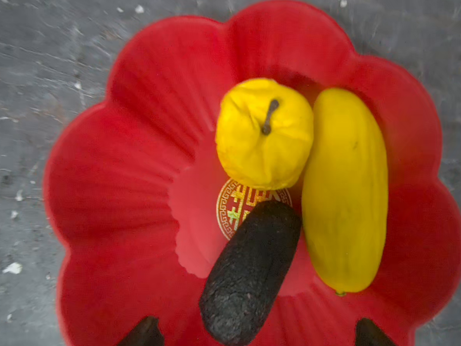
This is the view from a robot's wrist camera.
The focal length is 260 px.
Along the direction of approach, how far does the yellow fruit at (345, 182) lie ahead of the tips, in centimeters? ~7.4 centimeters
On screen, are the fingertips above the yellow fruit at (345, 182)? no
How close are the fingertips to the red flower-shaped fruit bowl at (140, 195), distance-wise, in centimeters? ~13.2 centimeters
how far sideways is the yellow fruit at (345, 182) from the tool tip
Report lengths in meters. 0.050 meters to the right
